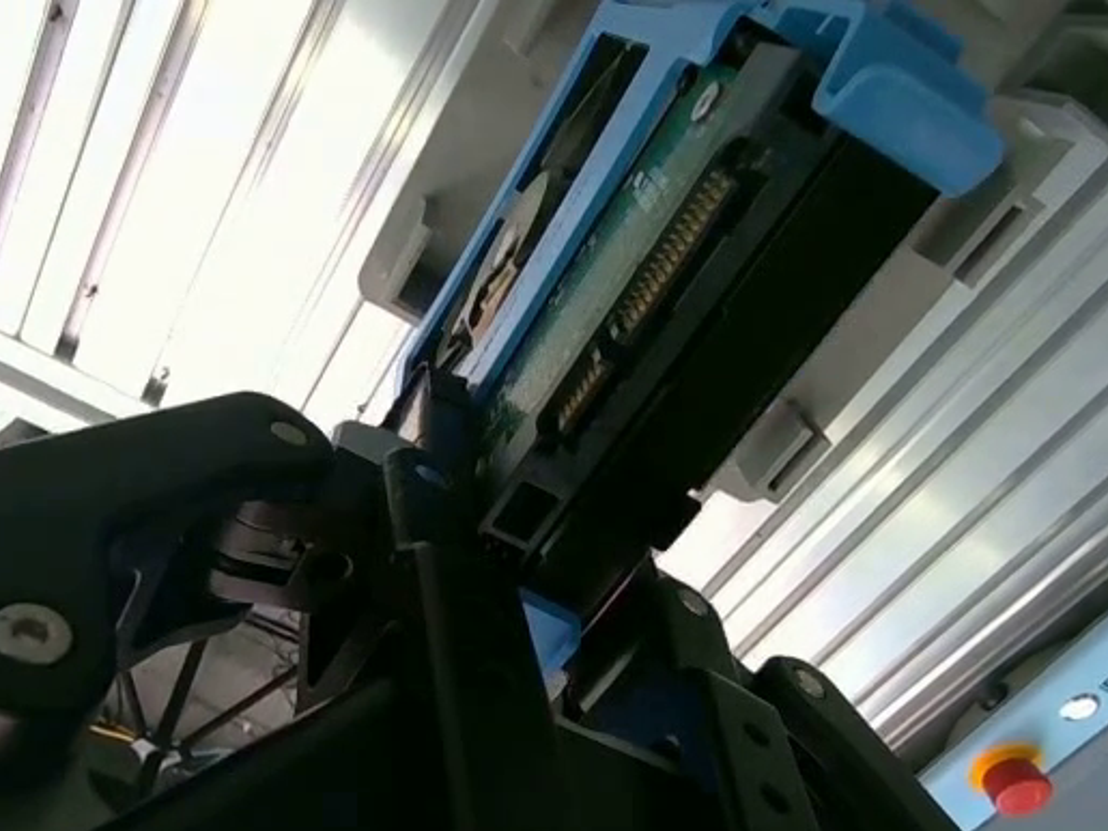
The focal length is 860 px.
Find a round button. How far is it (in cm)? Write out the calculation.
Position in the image: (1016, 786)
Edges: (1003, 761), (1034, 813)
Apparent size = √((1034 − 1003)² + (813 − 761)²) = 61 px
Physical size ≈ 3.0 cm
Distance from the camera = focal length × physical size ÷ apparent size = 860 × 3.0 ÷ 61 = 42.3 cm
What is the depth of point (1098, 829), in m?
0.477
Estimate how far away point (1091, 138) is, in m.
0.276
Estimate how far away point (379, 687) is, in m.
0.086
